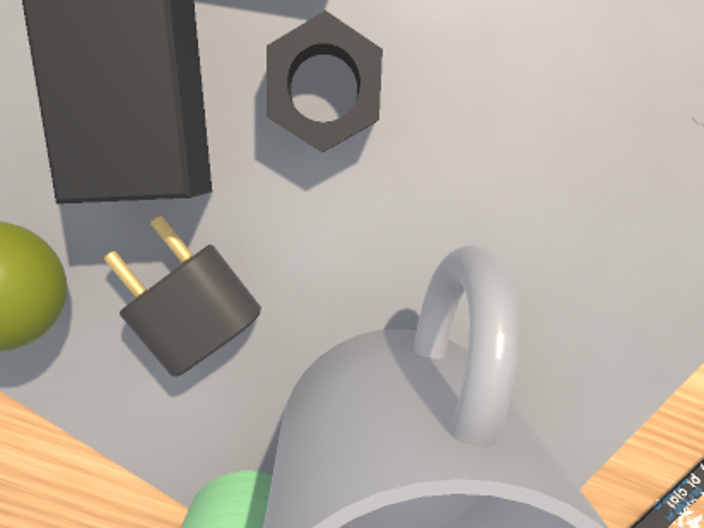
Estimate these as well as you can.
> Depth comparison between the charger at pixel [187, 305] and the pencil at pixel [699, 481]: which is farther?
the pencil
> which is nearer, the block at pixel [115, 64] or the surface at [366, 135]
the block at pixel [115, 64]
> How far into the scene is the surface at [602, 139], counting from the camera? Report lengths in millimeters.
186 mm
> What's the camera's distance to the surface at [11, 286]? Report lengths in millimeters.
152 mm
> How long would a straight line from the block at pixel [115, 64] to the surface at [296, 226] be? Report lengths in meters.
0.070 m
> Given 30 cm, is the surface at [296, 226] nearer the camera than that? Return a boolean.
true
